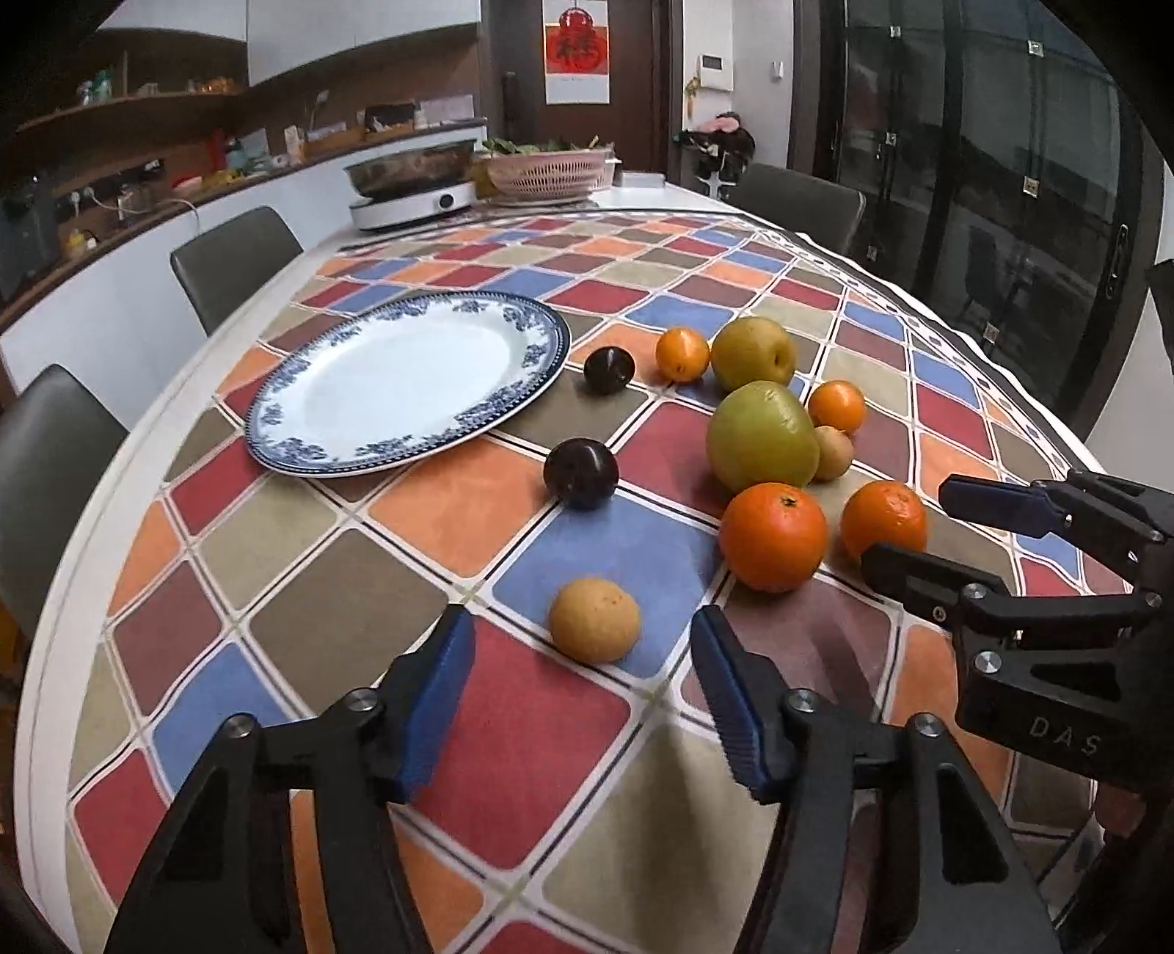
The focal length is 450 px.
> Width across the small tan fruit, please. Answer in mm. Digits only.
28
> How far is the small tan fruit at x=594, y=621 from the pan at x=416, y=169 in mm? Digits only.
805
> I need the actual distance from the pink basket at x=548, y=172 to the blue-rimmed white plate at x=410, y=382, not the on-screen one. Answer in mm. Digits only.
608
